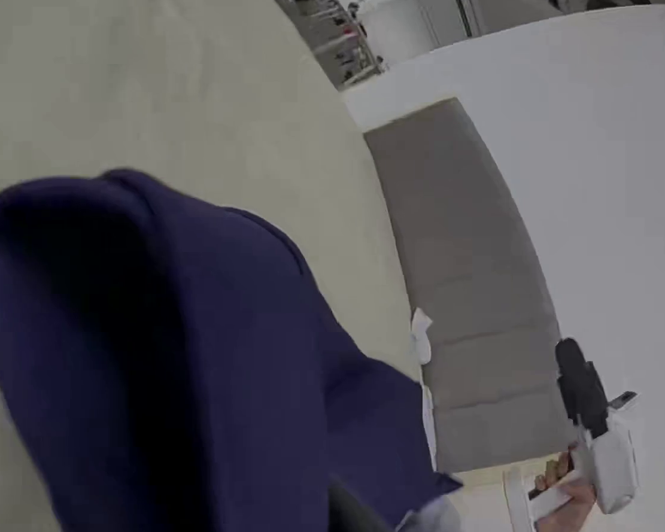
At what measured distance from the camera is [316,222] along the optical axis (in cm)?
43.7

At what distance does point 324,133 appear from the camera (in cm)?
66.9

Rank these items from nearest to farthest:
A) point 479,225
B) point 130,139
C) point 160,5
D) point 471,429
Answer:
1. point 130,139
2. point 160,5
3. point 471,429
4. point 479,225

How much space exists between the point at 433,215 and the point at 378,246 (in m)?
0.292

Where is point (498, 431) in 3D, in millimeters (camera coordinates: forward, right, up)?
(710, 422, -375)

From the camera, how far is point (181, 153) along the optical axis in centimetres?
21.3

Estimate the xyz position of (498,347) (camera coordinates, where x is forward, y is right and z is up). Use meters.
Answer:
(0.786, 0.423, -0.188)

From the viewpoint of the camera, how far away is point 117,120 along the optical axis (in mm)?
163

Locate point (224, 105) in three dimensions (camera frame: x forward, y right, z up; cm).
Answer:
(29.5, -9.6, 15.7)

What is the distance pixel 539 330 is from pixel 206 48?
88.2 cm

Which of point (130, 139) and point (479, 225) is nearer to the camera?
point (130, 139)

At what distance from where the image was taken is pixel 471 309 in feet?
2.770

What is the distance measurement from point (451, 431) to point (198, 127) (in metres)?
0.823

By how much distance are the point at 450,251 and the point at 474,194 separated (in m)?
0.191

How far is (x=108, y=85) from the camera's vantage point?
0.159 m

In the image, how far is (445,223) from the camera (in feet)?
3.118

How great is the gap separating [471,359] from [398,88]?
3.794ft

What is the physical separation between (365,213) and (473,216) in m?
0.370

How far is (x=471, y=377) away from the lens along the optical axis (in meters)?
0.784

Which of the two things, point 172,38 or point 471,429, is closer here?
point 172,38

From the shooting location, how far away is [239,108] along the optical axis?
0.326 metres

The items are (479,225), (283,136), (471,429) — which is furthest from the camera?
(479,225)

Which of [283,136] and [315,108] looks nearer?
[283,136]
